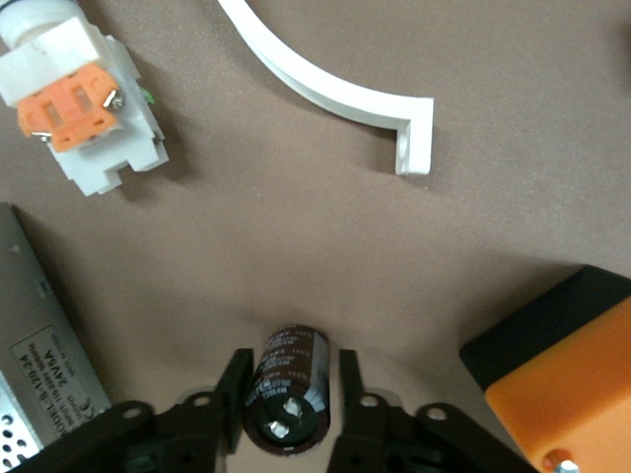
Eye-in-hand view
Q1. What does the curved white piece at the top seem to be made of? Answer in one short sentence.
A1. It seems to be made of white plastic.

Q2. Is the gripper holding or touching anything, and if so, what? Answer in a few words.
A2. A dark cylindrical capacitor, between its fingers.

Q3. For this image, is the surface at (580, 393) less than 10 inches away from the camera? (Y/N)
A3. Y

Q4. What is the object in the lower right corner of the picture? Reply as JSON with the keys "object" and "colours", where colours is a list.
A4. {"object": "block-shaped item with a shiny metal part", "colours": ["orange", "black"]}

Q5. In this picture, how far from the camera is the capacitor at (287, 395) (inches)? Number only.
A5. 4.8

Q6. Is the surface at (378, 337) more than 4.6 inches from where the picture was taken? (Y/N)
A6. Y

